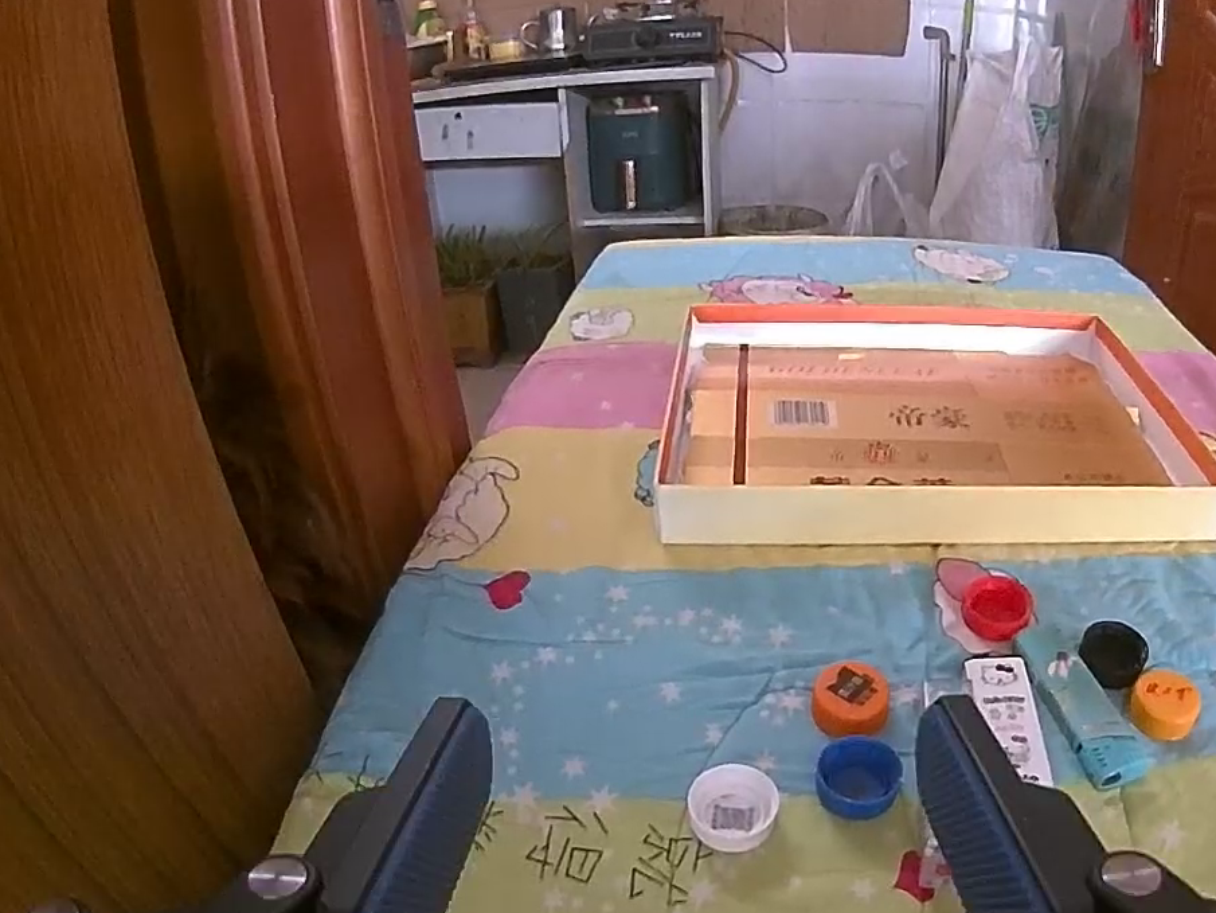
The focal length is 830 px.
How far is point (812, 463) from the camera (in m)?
0.45
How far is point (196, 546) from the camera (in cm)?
25.1
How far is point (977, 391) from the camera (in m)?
0.50
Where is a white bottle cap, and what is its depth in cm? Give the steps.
Pixel: (732, 803)
Edges: (687, 807), (778, 807)
Apparent size = 778 - 687 = 91 px
Physical size: about 3.1 cm
Distance from the camera = focal length * physical size / apparent size = 830 * 3.1 / 91 = 28.3 cm
